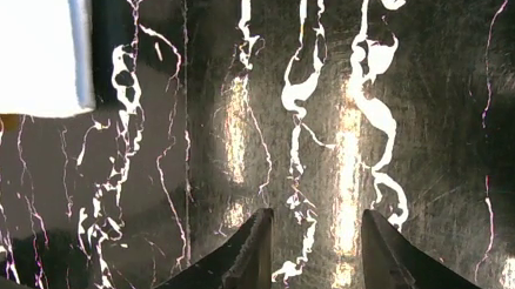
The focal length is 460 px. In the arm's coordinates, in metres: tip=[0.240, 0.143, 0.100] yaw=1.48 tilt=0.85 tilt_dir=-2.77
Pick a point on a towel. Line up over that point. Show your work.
Towel: pixel (15, 4)
Where the gripper would land: (400, 178)
Error right in the image ≈ -0.269 m
Error up in the image ≈ 0.106 m
Image right, in the arm's axes = (cos(yaw), sin(yaw)) = (cos(1.48), sin(1.48)) = (0.091, 0.996)
Image up, in the arm's axes = (-sin(yaw), cos(yaw)) = (-0.996, 0.091)
Move = error right * image right + error up * image up = -0.269 * (0.091, 0.996) + 0.106 * (-0.996, 0.091) = (-0.130, -0.258) m
Goal = tip + move = (0.240, 0.143) + (-0.130, -0.258) = (0.110, -0.115) m
Length of the move = sqrt((-0.130)^2 + (-0.258)^2) = 0.289 m
Lined up before moving (within 0.02 m)? 0.289 >= 0.02, so no
